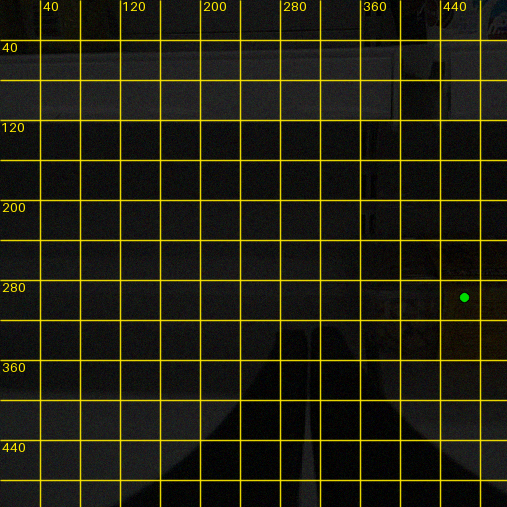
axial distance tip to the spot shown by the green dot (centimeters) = 31.7
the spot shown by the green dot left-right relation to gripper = right
